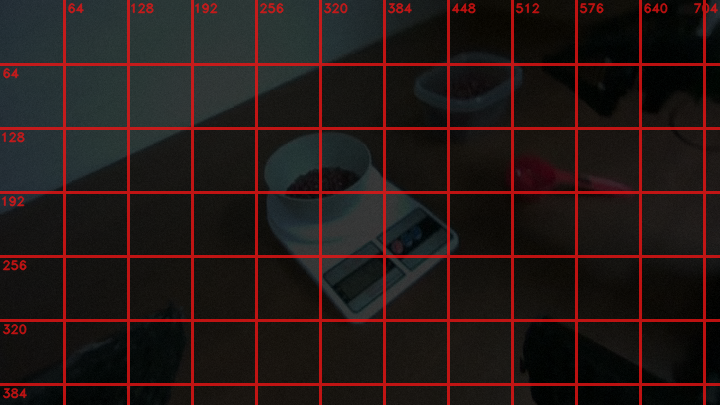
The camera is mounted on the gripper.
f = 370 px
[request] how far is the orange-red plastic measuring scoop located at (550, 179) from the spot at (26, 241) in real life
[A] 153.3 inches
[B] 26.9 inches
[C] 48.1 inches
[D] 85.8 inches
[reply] B
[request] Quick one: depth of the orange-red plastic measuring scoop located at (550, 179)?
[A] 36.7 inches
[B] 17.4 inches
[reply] B
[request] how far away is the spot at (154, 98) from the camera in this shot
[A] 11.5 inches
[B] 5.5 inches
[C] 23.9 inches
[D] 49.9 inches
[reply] C
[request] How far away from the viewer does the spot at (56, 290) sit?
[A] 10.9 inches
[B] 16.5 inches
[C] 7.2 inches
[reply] B
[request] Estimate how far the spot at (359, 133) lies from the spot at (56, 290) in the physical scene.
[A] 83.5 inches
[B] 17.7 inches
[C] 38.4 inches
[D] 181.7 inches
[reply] B
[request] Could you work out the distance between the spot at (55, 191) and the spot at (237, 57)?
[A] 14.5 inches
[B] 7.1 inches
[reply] A
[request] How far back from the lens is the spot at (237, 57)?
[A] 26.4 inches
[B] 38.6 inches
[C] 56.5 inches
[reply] A
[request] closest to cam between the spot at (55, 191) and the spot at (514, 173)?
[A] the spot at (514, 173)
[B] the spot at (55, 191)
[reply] A
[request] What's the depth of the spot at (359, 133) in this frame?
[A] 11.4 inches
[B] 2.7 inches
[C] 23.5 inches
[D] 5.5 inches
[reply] C
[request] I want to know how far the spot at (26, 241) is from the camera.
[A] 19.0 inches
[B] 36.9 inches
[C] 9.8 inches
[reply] A
